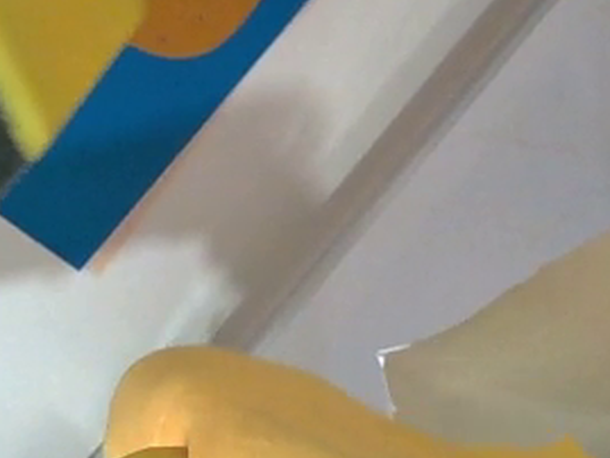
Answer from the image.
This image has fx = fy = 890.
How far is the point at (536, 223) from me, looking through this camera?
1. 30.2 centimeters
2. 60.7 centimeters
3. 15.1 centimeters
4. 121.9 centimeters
2.
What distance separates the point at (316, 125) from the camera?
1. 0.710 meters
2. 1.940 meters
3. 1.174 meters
1.
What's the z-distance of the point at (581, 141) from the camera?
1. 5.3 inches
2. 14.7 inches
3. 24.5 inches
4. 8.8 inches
3.
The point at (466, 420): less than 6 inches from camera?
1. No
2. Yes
1.
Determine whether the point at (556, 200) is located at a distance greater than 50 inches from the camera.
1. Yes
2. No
2.
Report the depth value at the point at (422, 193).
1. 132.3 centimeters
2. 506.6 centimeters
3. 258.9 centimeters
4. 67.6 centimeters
4.
